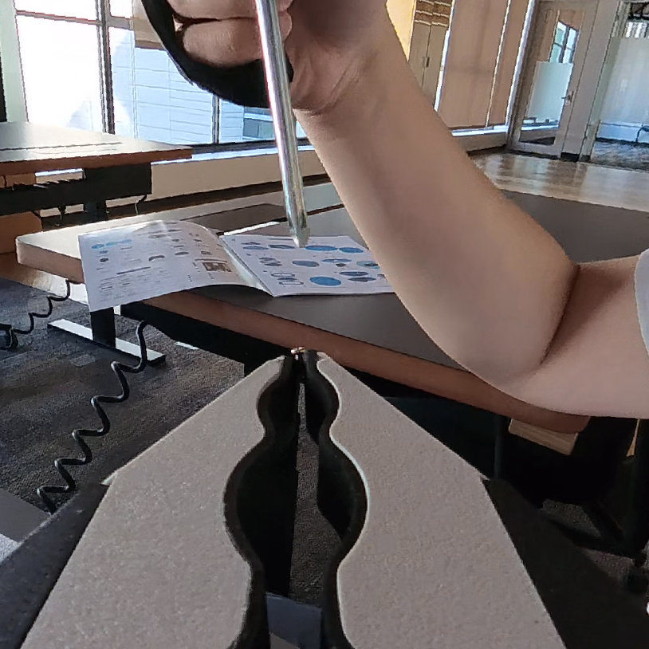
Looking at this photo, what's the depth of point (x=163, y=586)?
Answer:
approx. 0.074 m
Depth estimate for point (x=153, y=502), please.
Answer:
approx. 0.088 m
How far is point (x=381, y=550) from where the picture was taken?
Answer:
approx. 0.081 m
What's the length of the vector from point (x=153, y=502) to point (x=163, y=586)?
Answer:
approx. 0.016 m
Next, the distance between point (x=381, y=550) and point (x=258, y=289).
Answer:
approx. 0.694 m
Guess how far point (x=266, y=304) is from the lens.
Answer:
approx. 0.724 m
